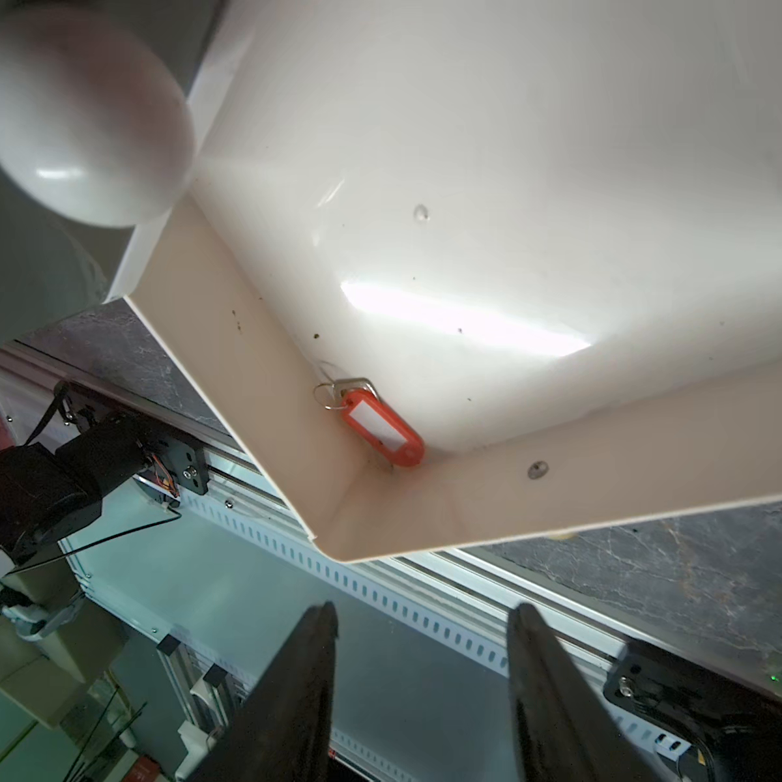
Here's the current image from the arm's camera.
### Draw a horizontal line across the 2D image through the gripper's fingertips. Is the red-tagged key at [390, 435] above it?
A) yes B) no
A) yes

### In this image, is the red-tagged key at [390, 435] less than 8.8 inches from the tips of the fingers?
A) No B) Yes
B) Yes

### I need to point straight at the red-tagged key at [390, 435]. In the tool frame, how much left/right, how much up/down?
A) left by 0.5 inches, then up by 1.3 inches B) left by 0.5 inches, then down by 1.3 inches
B) left by 0.5 inches, then down by 1.3 inches

